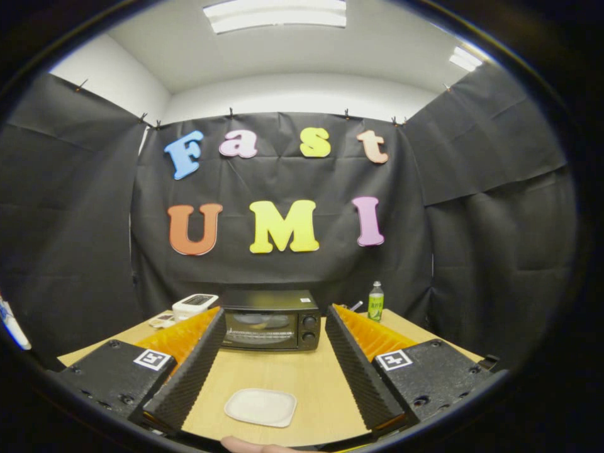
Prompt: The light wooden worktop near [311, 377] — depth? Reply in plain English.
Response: Around 37.5 cm.

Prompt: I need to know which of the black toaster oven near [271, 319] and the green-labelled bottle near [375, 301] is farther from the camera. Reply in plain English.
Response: That's the green-labelled bottle.

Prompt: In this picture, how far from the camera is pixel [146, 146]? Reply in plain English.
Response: Around 98.2 cm.

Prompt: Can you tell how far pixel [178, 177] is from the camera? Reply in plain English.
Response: 102.0 cm from the camera.

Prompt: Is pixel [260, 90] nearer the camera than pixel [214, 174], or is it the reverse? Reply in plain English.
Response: Pixel [214, 174] is nearer the lens.

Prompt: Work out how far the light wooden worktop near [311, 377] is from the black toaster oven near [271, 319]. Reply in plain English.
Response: It comes to 21.7 cm.

